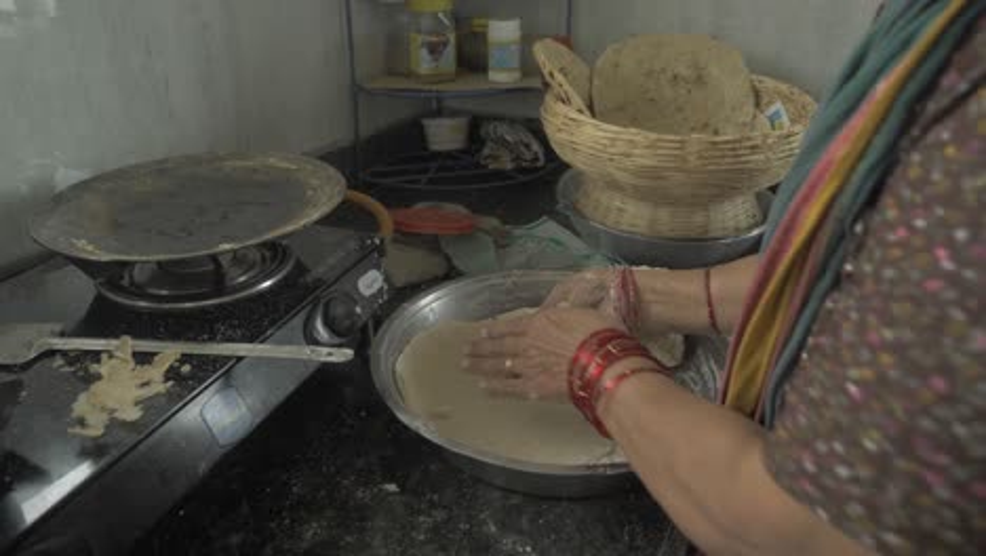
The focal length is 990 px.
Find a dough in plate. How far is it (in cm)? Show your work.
Location: (500, 413)
Endpoints: (397, 375), (624, 458)
Size in the image = √((624 - 397)² + (458 - 375)²) = 242 px
True size ≈ 23.1 cm
Depth = focal length · true size / size in the image = 990 · 23.1 / 242 = 94.5 cm
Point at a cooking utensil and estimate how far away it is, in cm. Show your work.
Location: (489, 306)
Endpoints: (384, 327), (713, 394)
Size in the image = √((713 - 384)² + (394 - 327)²) = 336 px
True size ≈ 35.2 cm
Depth = focal length · true size / size in the image = 990 · 35.2 / 336 = 103.7 cm
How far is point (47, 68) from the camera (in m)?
1.001
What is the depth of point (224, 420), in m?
0.799
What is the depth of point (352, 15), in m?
1.434
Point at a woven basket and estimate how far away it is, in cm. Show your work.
Location: (681, 152)
Endpoints: (559, 152), (797, 150)
Size in the image = √((797 - 559)² + (152 - 150)²) = 238 px
True size ≈ 26.6 cm
Depth = focal length · true size / size in the image = 990 · 26.6 / 238 = 110.6 cm
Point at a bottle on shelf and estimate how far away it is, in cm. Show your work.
Location: (504, 49)
Endpoints: (502, 20), (504, 81)
Size in the image = √((504 - 502)² + (81 - 20)²) = 61 px
True size ≈ 8.9 cm
Depth = focal length · true size / size in the image = 990 · 8.9 / 61 = 144.4 cm
